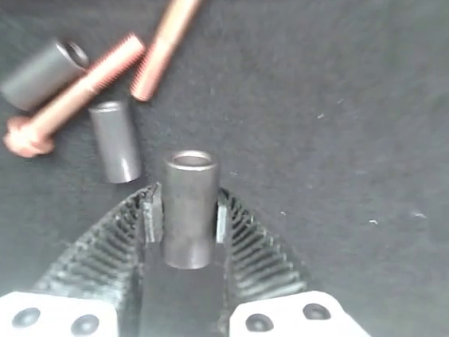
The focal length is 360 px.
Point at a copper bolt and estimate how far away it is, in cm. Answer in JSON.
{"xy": [26, 138], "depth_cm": 16.1}
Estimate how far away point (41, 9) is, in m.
0.156
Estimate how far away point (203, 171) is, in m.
0.114
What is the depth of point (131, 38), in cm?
15.1
